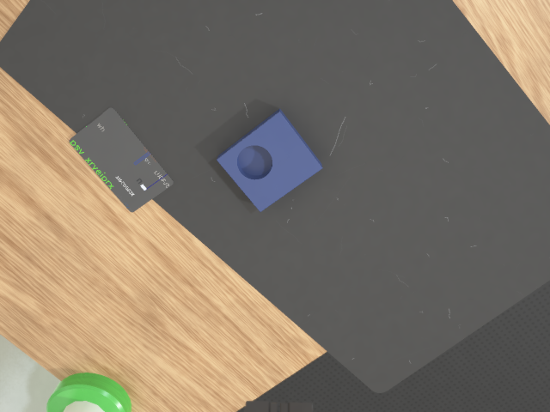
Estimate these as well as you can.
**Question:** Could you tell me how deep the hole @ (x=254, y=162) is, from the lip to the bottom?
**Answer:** 1.2 centimeters

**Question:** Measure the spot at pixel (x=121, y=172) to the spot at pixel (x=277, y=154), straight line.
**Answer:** 14.6 centimeters

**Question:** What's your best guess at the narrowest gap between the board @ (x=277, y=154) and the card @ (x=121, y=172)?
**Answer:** 5.0 centimeters

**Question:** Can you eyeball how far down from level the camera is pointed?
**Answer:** 68°

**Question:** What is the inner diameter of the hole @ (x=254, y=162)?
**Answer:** 3.1 centimeters

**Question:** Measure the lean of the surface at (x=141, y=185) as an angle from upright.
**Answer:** 90°

